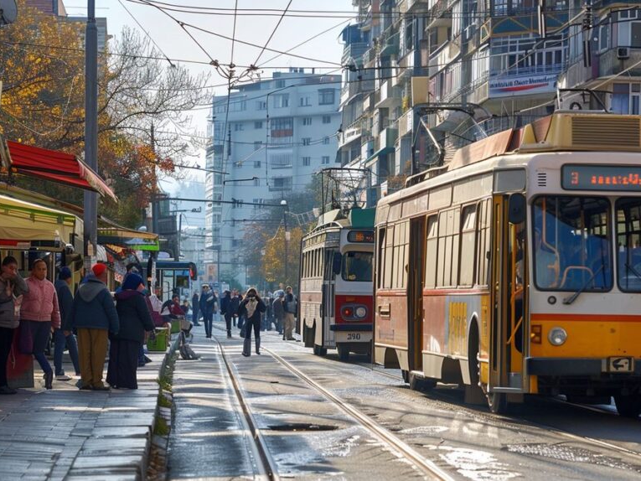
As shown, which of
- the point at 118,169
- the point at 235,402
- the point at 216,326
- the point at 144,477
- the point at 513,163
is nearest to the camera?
the point at 144,477

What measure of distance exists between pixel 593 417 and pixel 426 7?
194 ft

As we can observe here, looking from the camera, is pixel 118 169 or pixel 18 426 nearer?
pixel 18 426

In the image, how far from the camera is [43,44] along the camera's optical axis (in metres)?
42.0

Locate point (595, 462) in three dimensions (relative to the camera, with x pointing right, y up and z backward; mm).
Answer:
(2100, -1700, -10794)

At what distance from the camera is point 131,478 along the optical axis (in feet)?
29.3

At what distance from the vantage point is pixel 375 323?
2213 centimetres

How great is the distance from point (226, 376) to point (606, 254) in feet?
35.7

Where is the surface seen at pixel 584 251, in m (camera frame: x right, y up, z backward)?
(2.70, -0.12, -14.47)

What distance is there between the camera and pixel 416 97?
33.4 m

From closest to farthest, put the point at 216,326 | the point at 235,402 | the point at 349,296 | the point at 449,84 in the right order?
the point at 235,402 → the point at 349,296 → the point at 449,84 → the point at 216,326

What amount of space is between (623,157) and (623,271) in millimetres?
1205

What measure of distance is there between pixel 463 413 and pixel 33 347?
18.1 ft

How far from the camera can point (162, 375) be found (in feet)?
74.9

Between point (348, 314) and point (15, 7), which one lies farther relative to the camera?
point (348, 314)

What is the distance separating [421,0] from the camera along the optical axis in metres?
73.0

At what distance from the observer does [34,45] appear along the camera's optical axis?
135 ft

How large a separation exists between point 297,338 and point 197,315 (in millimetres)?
23340

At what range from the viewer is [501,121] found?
5631cm

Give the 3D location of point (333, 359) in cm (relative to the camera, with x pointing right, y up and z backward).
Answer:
(28, -268, -3161)

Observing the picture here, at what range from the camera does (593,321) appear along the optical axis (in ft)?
46.8

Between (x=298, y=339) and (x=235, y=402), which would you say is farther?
(x=298, y=339)

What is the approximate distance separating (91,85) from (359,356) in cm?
1198
